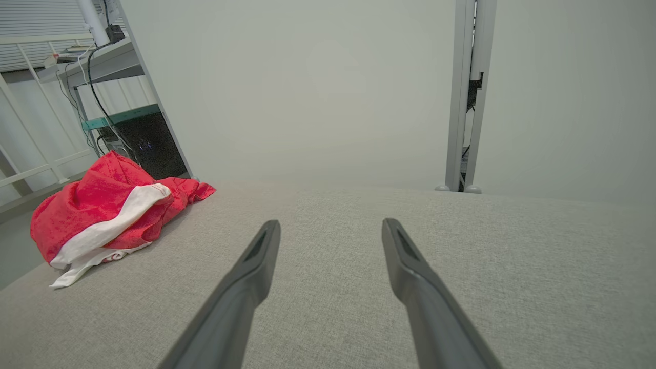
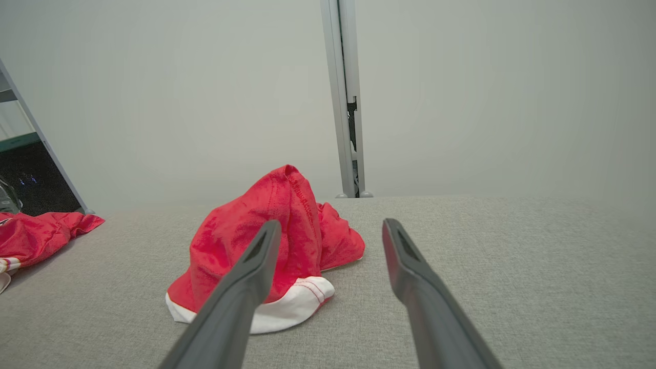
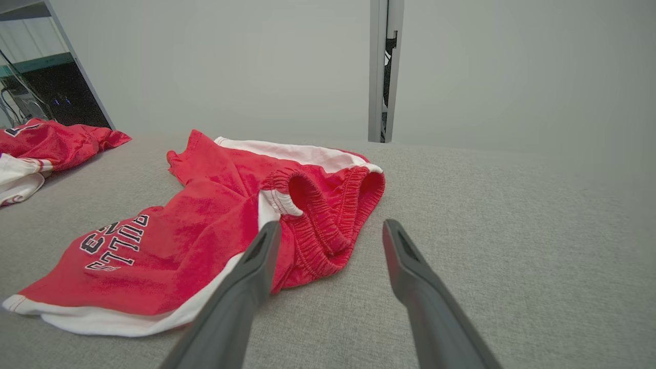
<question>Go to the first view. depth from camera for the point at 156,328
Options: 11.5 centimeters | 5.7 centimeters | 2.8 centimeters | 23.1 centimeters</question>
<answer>23.1 centimeters</answer>
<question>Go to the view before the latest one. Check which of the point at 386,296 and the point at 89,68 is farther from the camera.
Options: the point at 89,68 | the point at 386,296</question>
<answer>the point at 89,68</answer>
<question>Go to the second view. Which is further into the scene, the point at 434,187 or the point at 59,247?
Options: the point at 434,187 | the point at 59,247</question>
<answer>the point at 434,187</answer>
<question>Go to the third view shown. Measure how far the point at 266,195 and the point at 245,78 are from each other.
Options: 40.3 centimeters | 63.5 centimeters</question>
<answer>63.5 centimeters</answer>
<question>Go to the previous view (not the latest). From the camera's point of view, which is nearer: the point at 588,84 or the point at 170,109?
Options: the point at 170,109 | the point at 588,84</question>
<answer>the point at 588,84</answer>
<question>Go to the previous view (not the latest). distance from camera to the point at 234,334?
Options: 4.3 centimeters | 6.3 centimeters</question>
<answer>6.3 centimeters</answer>
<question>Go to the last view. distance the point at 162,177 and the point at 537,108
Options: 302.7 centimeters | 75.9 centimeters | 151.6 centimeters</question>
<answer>75.9 centimeters</answer>
